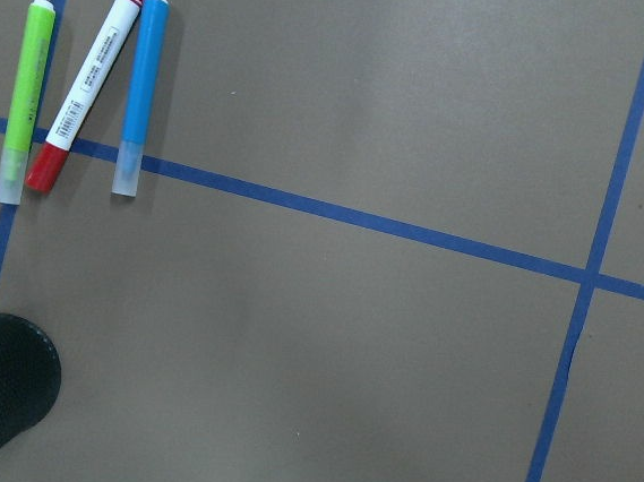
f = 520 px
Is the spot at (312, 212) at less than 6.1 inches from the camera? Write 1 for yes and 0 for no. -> 0
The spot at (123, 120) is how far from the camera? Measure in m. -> 0.336 meters
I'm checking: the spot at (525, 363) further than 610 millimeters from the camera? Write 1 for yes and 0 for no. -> 0
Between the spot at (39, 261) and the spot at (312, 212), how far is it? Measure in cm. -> 18.6 centimeters
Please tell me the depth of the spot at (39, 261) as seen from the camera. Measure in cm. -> 34.7 centimeters
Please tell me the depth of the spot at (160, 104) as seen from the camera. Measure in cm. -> 34.6 centimeters
